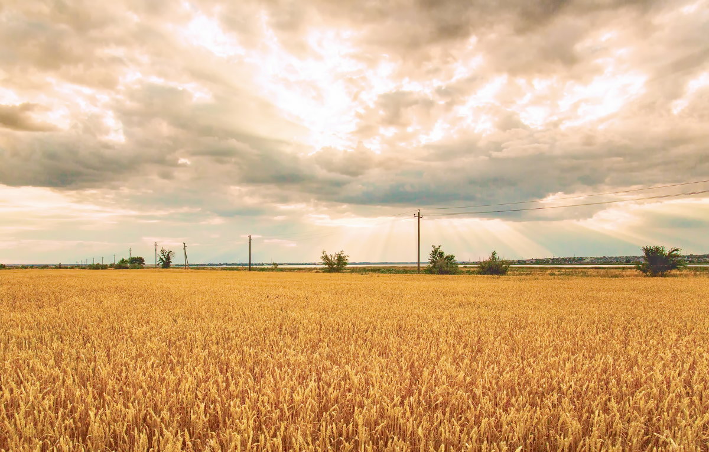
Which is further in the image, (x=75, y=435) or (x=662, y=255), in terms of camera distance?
(x=662, y=255)

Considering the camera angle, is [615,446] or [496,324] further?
[496,324]

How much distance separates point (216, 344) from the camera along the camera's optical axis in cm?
551

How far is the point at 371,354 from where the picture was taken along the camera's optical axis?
473cm

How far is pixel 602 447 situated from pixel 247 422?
95.4 inches

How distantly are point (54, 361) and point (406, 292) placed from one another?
14157mm

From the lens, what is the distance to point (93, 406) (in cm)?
291

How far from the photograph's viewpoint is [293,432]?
234 centimetres

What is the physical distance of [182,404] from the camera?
2963 mm

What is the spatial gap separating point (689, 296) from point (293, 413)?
812 inches

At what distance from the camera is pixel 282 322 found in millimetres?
7762

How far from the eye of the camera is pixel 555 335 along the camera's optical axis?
247 inches

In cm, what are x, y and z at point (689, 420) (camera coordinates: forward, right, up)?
(264, 257, -149)

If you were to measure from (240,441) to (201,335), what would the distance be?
4064 mm

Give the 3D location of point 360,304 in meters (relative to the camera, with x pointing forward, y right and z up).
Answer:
(11.34, 0.20, -2.57)

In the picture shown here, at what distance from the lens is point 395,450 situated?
2.19m

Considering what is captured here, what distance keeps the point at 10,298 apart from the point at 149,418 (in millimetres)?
15827

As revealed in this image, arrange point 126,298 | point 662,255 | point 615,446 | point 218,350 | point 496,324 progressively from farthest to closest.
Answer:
1. point 662,255
2. point 126,298
3. point 496,324
4. point 218,350
5. point 615,446

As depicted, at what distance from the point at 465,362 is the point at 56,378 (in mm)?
4477

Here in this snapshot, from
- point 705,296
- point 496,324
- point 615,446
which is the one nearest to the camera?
point 615,446

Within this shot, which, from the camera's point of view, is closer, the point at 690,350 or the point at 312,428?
the point at 312,428

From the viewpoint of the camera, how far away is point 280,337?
586 centimetres

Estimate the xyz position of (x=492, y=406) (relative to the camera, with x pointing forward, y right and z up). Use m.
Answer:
(2.80, 1.12, -1.47)
